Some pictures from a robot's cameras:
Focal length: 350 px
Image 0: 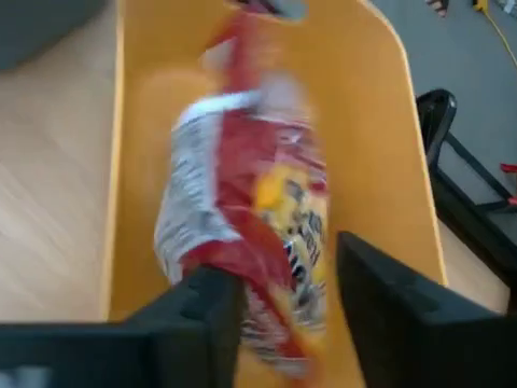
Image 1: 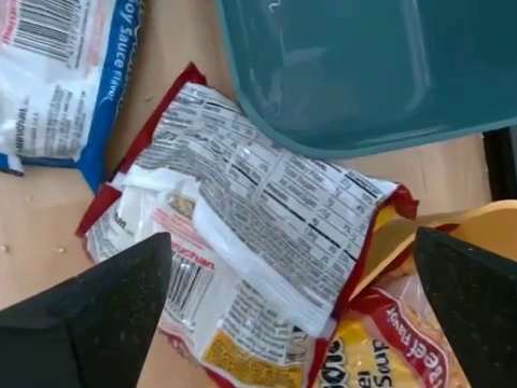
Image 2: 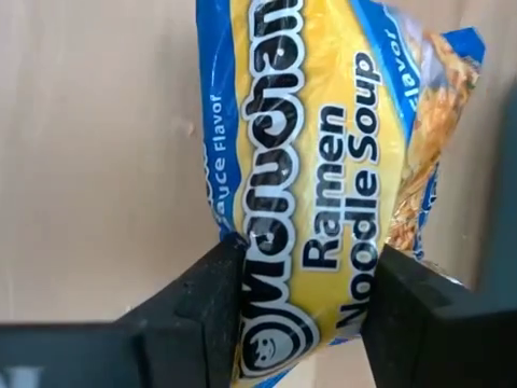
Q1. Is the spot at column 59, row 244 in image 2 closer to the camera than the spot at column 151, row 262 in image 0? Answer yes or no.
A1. Yes.

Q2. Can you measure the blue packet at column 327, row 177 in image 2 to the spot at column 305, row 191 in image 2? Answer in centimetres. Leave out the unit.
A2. 0.6

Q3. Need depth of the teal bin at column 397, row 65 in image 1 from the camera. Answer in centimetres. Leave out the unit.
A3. 21.9

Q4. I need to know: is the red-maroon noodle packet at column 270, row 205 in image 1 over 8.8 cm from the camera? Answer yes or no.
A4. Yes.

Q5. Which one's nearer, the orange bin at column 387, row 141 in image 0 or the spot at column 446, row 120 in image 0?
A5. orange bin at column 387, row 141 in image 0

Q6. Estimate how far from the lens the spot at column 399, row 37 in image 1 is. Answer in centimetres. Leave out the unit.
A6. 21.9

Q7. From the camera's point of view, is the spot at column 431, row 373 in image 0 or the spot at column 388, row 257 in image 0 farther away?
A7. spot at column 388, row 257 in image 0

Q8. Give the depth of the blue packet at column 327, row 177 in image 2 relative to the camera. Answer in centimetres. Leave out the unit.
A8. 7.9

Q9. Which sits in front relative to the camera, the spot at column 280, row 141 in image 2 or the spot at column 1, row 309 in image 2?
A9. spot at column 280, row 141 in image 2

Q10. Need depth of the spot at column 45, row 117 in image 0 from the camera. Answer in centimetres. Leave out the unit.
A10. 17.7

